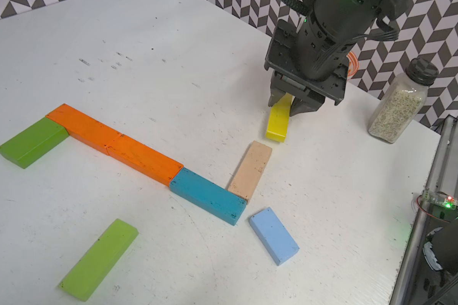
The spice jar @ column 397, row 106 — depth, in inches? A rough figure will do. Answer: 15 inches
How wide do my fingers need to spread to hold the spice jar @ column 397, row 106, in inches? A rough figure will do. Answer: 2 inches
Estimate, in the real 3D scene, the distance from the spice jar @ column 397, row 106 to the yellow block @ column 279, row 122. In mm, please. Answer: 173 millimeters
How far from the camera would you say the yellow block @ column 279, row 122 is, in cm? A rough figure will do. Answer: 39 centimeters
